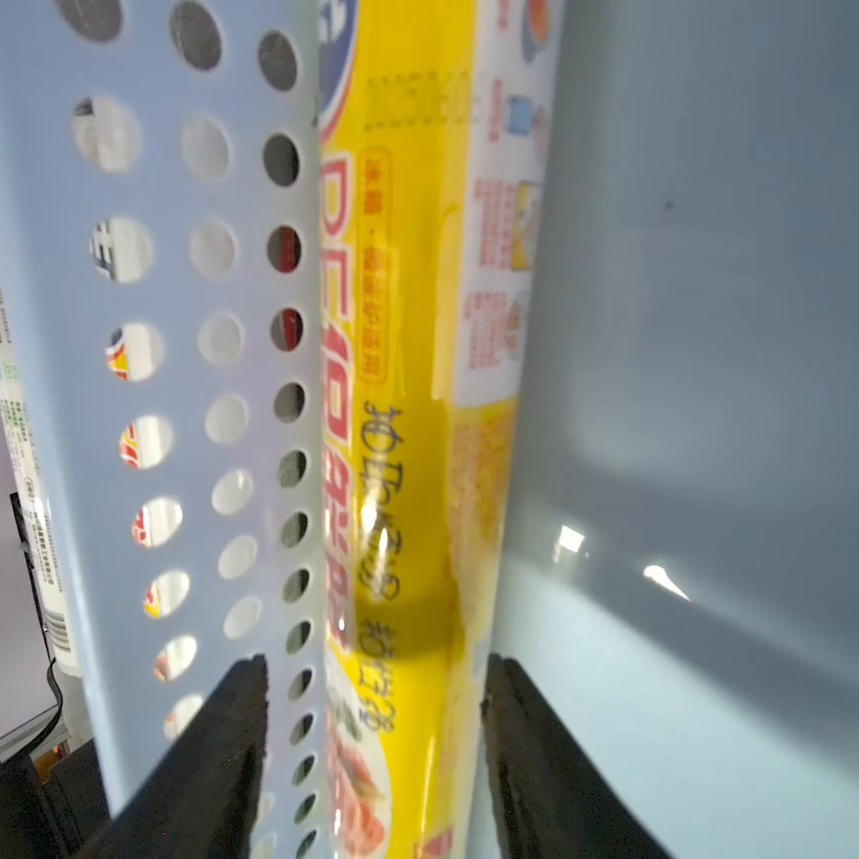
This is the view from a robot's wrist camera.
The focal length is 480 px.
(1) Along the hand's up/down axis, how far is the plastic wrap roll near (435, 73) from the gripper's pointing line? No need to be exact.
Solution: up by 0.10 m
